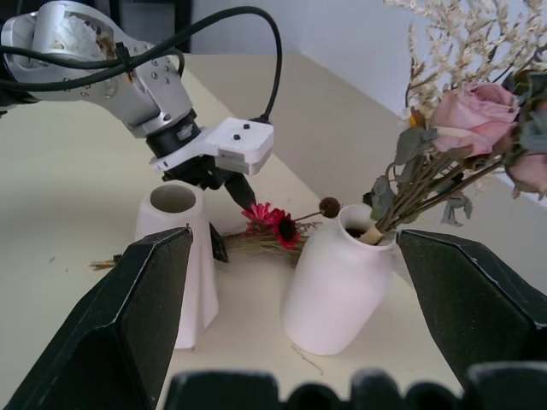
camera distance: the spot at <138, 219> less than the spot at <449, 272>? Return a boolean.
False

what's the real distance the spot at <487, 84> to the spot at <123, 374>
I need it in meters. Leave out the unit.
0.185

What distance is the spot at <240, 358> from the camera at, in meters? Leave out the unit.
0.294

How much is the distance from the spot at <342, 342> to the spot at <138, 219>, in meters? Leave out the unit.
0.203

Camera-to-spot at <123, 374> range, in meters? Leave out the unit.
0.062

Guess how far the spot at <342, 342> is from the lens. I need it in meters. Leave out the unit.
0.297

